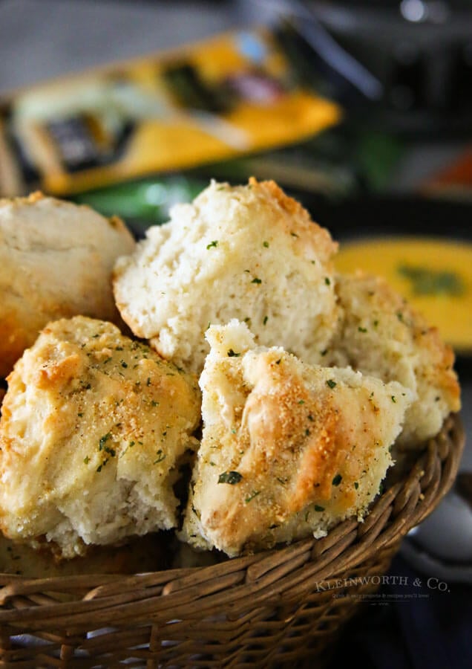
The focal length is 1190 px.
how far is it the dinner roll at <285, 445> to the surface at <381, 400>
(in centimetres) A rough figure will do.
roughly 4cm

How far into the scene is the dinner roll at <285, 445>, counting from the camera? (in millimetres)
roughly 338mm

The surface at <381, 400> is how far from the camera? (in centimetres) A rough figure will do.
roughly 36cm

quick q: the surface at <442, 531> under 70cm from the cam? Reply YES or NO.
YES

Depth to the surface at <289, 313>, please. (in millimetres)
roughly 381mm

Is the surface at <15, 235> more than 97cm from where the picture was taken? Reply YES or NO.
NO

